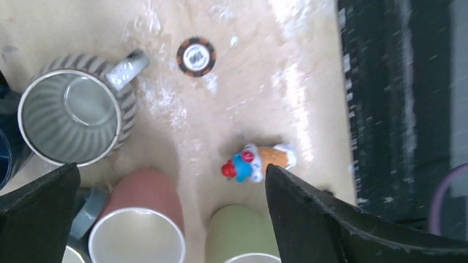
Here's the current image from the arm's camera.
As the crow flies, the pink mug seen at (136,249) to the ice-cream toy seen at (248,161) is 134 mm.
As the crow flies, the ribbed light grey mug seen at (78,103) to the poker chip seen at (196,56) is 134 mm.
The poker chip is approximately 40 mm in width.
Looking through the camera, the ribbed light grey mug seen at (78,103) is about 338 mm away.
